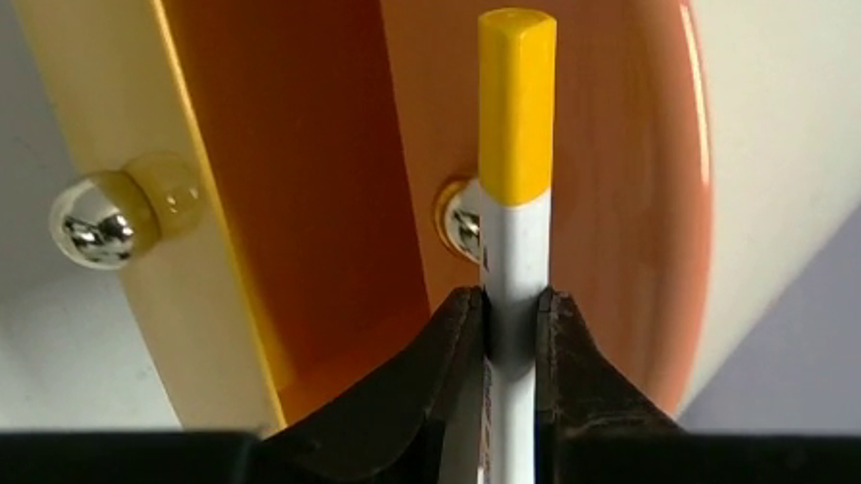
Prompt: Give me the direct distance from the shiny round knob at (103, 220) to the yellow-capped pen at (513, 37).
A. 11.7 cm B. 19.3 cm C. 7.1 cm
Response: A

Prompt: From the camera, how far is the shiny round knob at (103, 220)?
A. 74.3 cm B. 17.1 cm C. 45.5 cm D. 27.9 cm
Response: B

Prompt: Any idea how wide the shiny round knob at (103, 220) is?
A. 2.1 cm B. 0.5 cm C. 1.0 cm
Response: A

